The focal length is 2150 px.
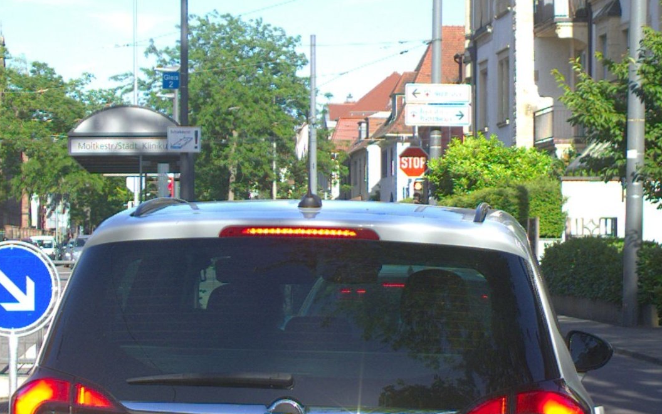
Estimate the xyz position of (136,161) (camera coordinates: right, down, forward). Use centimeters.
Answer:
(-322, -75, 3555)

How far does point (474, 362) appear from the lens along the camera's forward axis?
5765 mm

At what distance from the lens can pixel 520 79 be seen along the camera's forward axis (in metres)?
70.5

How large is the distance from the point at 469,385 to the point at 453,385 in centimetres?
5

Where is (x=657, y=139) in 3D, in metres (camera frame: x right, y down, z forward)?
(5.25, -1.07, 34.73)

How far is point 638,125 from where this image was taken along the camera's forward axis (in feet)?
115

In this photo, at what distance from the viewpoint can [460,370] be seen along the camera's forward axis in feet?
19.0

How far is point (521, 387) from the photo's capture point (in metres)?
5.79

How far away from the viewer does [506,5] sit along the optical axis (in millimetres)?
74305

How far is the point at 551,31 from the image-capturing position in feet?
220

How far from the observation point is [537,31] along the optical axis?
2642 inches

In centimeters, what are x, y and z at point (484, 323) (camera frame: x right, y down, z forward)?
(42, 32, 590)

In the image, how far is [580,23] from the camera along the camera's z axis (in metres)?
64.0
